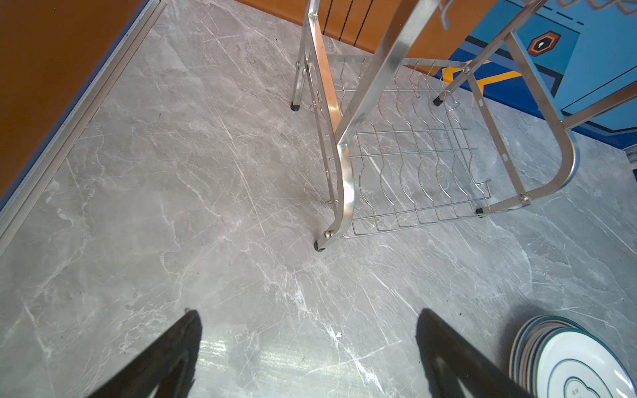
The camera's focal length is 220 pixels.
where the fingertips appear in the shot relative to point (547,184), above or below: below
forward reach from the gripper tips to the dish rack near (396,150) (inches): 13.4
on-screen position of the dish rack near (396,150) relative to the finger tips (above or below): above
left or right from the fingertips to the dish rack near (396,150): right
